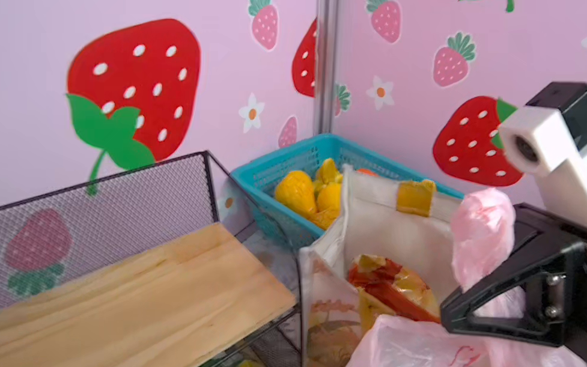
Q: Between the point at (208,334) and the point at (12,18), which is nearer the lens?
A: The point at (208,334).
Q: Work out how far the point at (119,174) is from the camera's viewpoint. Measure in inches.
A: 20.9 in.
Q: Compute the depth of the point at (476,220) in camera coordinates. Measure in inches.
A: 6.3 in.
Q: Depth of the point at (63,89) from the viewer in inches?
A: 18.9 in.
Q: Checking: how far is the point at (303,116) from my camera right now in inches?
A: 33.5 in.
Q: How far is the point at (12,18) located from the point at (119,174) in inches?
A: 6.8 in.
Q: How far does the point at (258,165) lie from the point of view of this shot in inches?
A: 29.2 in.
